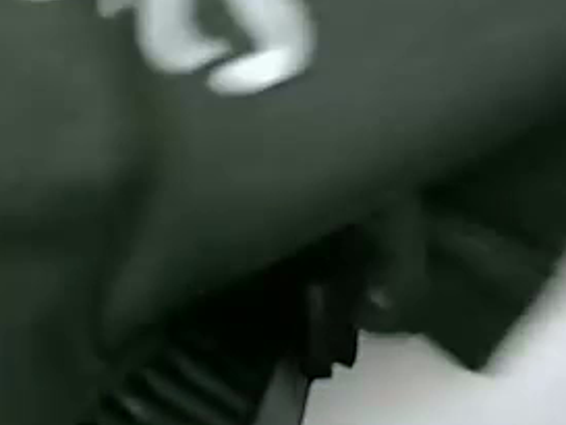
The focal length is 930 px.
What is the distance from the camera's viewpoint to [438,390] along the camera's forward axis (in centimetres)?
14.8

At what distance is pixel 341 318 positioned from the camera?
12.3 cm

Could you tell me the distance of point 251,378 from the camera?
0.105 m

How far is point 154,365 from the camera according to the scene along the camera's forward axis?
10.5cm
